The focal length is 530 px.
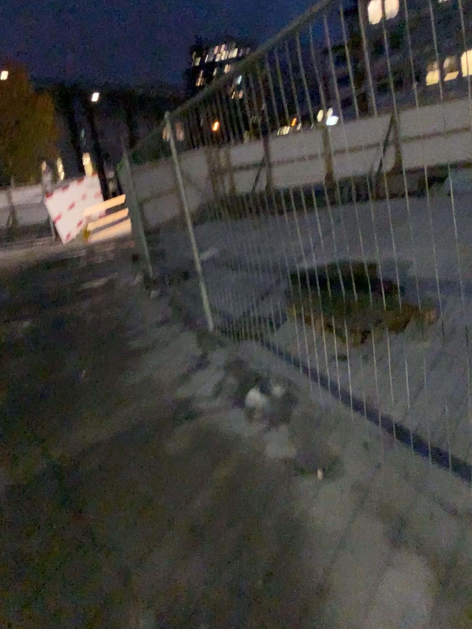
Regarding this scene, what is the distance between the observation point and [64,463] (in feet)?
10.5

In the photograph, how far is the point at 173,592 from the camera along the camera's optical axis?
2010 mm

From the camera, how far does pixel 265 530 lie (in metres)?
2.26

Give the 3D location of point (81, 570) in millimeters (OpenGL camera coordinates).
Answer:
(-647, -1076, -2224)

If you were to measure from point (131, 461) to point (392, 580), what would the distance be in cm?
168

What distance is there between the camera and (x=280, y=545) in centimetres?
215

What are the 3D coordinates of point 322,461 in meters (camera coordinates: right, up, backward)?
(0.44, -0.74, -2.67)

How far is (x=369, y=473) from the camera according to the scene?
8.06 feet

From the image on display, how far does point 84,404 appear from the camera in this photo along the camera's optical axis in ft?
13.6

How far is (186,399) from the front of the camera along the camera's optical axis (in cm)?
386

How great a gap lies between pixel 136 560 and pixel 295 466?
89 centimetres

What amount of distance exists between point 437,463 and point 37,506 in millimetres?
2035

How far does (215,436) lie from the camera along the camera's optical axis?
125 inches

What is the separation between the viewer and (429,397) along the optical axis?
3089 mm

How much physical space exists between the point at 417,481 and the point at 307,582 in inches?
26.0

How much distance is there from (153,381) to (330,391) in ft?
6.70

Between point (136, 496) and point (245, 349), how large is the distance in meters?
1.38

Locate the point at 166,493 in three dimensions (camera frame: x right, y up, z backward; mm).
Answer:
(-352, -906, -2674)
